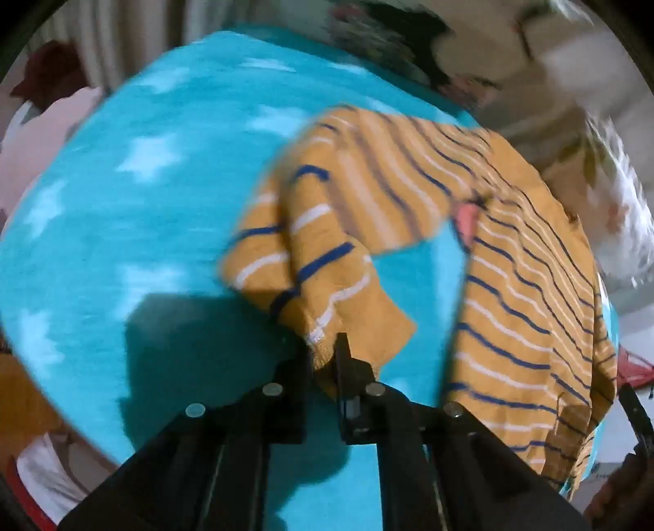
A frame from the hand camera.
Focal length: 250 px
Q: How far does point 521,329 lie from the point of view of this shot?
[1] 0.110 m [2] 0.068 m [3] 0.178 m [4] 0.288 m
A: [3] 0.178 m
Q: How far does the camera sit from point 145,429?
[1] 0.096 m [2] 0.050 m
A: [1] 0.096 m
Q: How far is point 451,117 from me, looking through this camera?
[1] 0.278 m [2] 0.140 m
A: [1] 0.278 m
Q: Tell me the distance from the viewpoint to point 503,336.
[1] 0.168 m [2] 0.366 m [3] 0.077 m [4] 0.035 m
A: [1] 0.168 m
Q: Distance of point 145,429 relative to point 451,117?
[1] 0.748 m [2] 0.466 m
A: [2] 0.466 m
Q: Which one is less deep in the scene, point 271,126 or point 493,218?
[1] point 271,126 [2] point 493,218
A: [1] point 271,126
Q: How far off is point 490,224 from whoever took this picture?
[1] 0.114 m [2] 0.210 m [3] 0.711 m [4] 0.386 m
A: [2] 0.210 m
